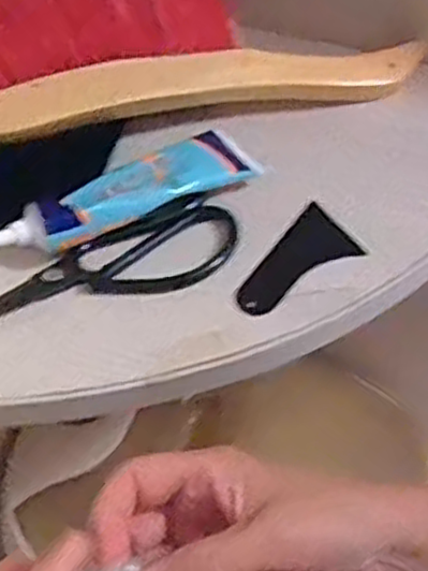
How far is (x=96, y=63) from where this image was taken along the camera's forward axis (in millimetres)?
538

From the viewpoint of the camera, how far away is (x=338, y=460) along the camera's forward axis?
91.1 centimetres

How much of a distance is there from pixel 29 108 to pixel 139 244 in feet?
0.37

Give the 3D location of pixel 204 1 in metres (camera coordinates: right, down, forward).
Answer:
(-0.005, -0.200, 0.566)

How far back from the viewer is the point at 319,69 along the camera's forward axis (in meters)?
0.57

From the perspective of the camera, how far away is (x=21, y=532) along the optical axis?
745 millimetres

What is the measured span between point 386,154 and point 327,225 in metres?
0.08

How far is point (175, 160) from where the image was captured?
20.07 inches

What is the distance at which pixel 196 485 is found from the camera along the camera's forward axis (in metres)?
0.32

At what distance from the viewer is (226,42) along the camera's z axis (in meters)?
0.56

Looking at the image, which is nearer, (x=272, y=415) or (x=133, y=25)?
(x=133, y=25)

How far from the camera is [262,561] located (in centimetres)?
30.2

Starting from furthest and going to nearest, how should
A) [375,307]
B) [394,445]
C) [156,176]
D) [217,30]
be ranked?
[394,445]
[217,30]
[156,176]
[375,307]

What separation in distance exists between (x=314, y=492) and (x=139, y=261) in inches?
8.19

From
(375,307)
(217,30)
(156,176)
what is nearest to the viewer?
(375,307)

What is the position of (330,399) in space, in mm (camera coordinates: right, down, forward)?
(137, 133, 902)

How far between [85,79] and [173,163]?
82 mm

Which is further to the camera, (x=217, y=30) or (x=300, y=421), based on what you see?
(x=300, y=421)

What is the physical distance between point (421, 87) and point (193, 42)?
172 mm

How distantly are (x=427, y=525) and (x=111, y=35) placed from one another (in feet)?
1.25

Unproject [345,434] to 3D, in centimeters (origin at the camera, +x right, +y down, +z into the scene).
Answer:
(15.6, 17.5, 90.7)

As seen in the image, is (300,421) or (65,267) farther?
(300,421)

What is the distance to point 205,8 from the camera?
0.56 metres
